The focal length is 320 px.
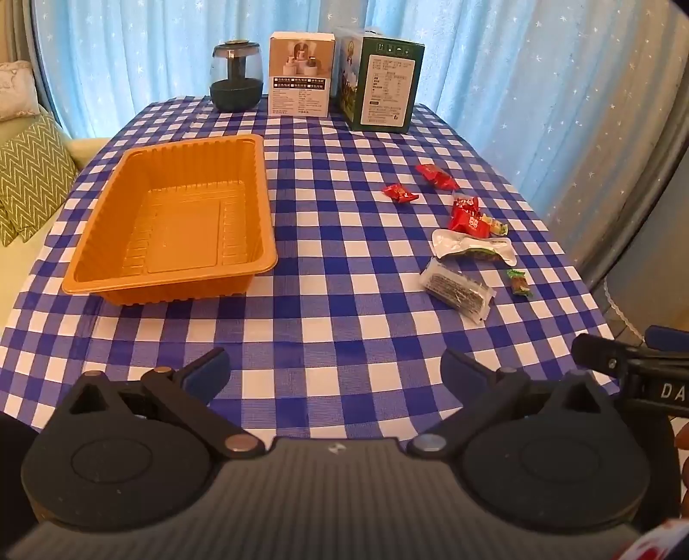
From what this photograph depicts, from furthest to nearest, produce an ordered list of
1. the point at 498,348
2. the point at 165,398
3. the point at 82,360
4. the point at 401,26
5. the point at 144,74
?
1. the point at 144,74
2. the point at 401,26
3. the point at 498,348
4. the point at 82,360
5. the point at 165,398

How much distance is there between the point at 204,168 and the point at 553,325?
0.524m

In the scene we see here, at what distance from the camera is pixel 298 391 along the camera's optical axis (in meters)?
0.260

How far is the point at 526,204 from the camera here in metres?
0.513

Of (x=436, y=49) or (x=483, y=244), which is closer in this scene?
(x=483, y=244)

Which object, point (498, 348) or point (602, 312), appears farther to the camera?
point (602, 312)

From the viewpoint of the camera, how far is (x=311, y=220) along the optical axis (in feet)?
1.349

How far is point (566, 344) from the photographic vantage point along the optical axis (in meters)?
0.312

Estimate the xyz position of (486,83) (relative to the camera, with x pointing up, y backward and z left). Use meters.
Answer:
(0.569, -0.768, -0.453)

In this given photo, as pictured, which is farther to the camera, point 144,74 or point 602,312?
point 602,312

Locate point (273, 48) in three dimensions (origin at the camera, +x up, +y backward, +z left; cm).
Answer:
(45.8, -53.3, 12.7)

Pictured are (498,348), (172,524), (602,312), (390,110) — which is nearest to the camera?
(172,524)

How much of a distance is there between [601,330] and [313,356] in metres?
0.391

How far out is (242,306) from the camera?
312 mm

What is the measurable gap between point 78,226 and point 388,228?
17.73 inches

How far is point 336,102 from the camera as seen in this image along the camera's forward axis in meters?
0.709

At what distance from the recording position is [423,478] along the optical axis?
0.046m

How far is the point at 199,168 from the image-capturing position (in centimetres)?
42.9

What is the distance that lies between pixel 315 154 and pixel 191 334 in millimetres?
371

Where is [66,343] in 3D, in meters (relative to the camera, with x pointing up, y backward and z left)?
(-0.075, -0.246, 0.286)

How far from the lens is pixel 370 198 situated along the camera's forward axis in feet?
1.503

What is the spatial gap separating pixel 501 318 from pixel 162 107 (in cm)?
87.7

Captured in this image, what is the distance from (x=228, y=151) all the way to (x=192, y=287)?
23.9cm
